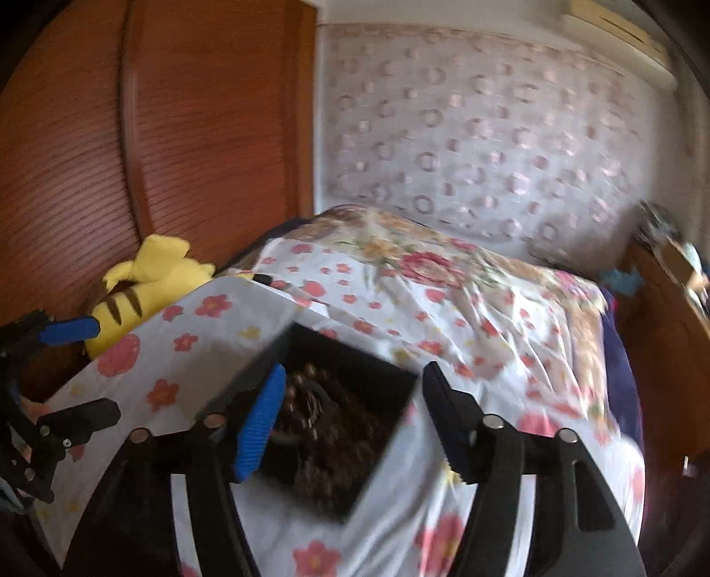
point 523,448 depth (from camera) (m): 0.059
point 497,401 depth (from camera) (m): 0.241
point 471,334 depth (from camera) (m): 0.688
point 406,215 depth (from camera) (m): 1.966
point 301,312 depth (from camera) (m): 0.348
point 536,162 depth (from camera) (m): 1.297
